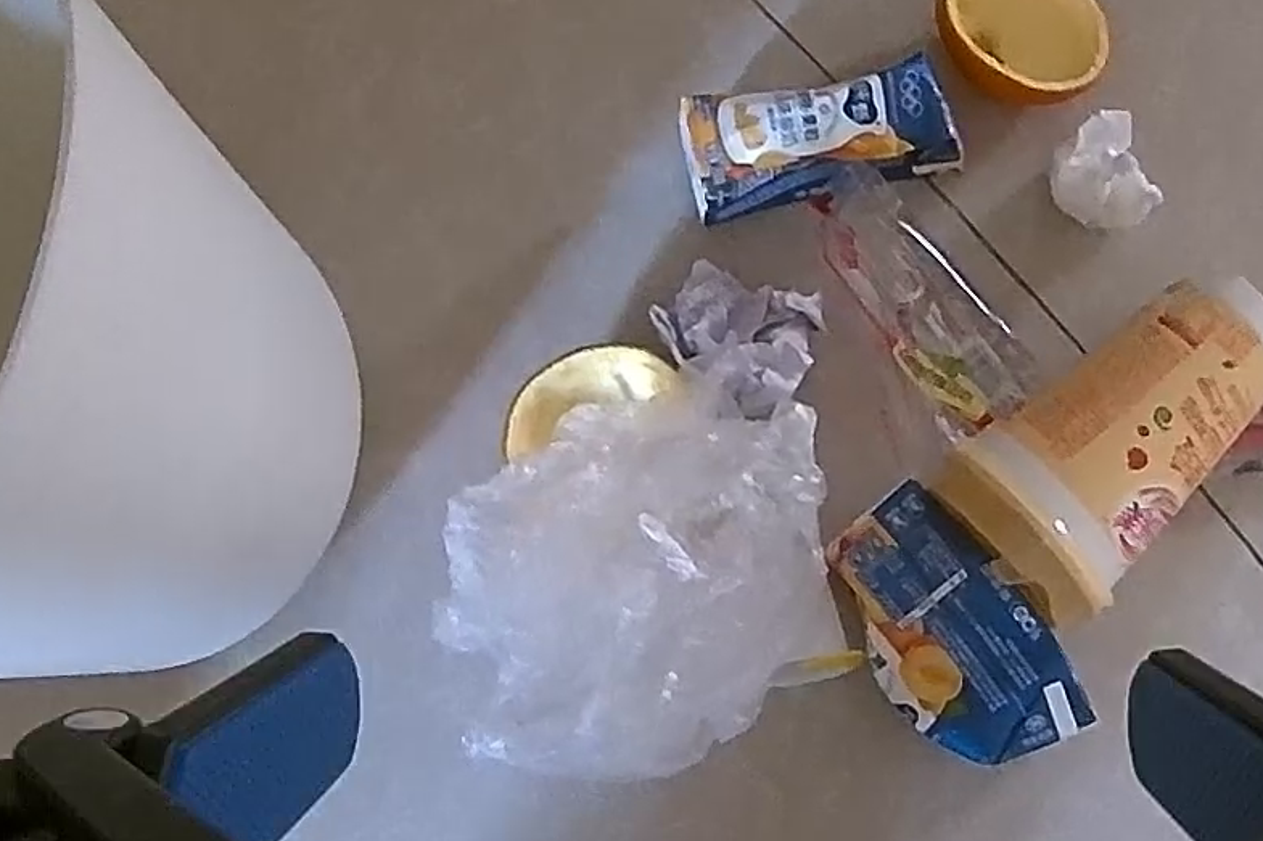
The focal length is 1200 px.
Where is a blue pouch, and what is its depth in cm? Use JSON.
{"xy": [822, 127], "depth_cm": 46.1}
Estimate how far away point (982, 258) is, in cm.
49.4
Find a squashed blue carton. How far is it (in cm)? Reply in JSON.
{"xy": [959, 642], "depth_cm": 43.2}
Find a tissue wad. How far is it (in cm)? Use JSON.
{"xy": [1104, 176], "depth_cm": 47.1}
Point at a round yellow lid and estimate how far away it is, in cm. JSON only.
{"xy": [589, 393], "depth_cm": 44.6}
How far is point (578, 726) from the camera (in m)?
0.383
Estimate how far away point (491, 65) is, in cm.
52.4
